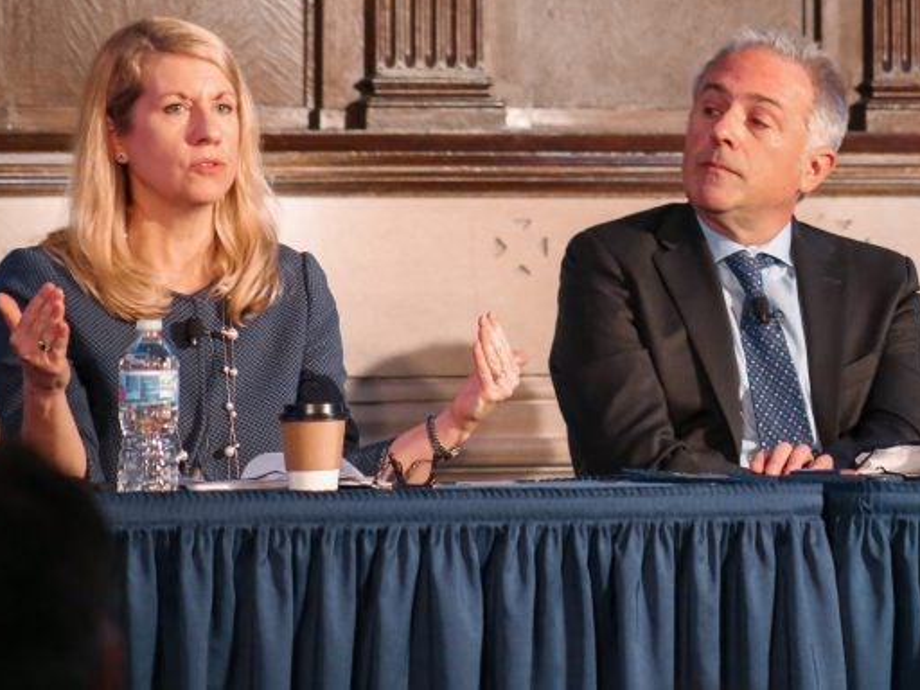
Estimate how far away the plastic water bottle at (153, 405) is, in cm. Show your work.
Edge pixels: (149, 318), (149, 492)
Physical span ≈ 24.9 cm
Span in pixels = 492 − 318 = 174 px
Focal length ≈ 4720 px
Depth = focal length × physical span / span in pixels = 4720 × 24.9 / 174 = 675.4 cm
